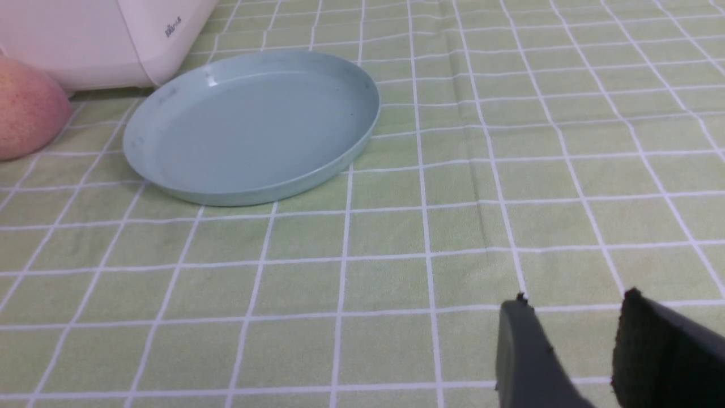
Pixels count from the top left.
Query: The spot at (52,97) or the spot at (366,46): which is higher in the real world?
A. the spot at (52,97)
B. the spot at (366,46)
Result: A. the spot at (52,97)
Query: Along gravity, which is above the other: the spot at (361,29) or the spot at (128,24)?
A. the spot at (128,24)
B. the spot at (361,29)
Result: A. the spot at (128,24)
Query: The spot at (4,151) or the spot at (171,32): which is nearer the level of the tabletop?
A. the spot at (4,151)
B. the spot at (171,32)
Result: A. the spot at (4,151)
